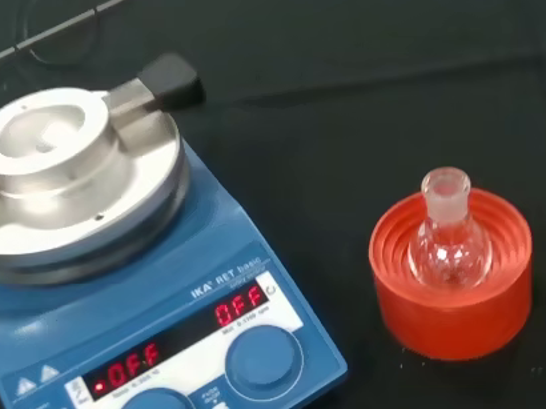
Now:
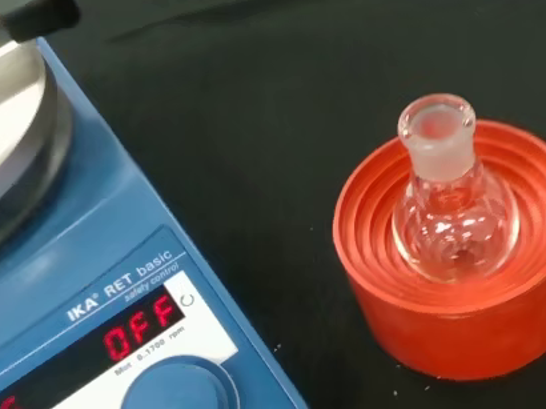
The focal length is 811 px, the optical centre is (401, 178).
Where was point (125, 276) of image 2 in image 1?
[230, 271]
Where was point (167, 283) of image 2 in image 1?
[257, 278]
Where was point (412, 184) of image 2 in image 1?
[424, 225]
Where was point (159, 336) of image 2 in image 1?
[251, 311]
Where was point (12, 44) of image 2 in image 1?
[158, 112]
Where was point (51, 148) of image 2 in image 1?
[178, 186]
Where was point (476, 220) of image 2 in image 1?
[463, 254]
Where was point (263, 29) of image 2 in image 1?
[309, 112]
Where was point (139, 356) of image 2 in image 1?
[238, 323]
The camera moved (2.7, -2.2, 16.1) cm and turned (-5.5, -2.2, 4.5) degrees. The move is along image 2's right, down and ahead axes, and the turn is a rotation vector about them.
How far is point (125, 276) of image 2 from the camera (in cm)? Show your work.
Same point in image 1: (230, 271)
Lens distortion: small
With the camera's turn undone = (230, 271) rotated by (5.5, 2.2, -4.5) degrees = (268, 204)
Parallax in x = 268 − 125 = 143 px
Pixels from centre = 268 − 401 = -133 px
Depth = (focal length × move right − pixels from centre × move ahead) ÷ parallax = (811 × 2.7 − (-133) × 16.1) ÷ 143 = (2189.7 − (-2141.3)) ÷ 143 = 4331 ÷ 143 = 30.3 cm
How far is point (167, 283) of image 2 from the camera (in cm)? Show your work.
Same point in image 1: (257, 278)
Lens distortion: small
With the camera's turn undone = (257, 278) rotated by (5.5, 2.2, -4.5) degrees = (295, 209)
Parallax in x = 295 − 167 = 128 px
Pixels from centre = 295 − 401 = -106 px
Depth = (focal length × move right − pixels from centre × move ahead) ÷ parallax = (811 × 2.7 − (-106) × 16.1) ÷ 128 = (2189.7 − (-1706.6)) ÷ 128 = 3896.3 ÷ 128 = 30.4 cm
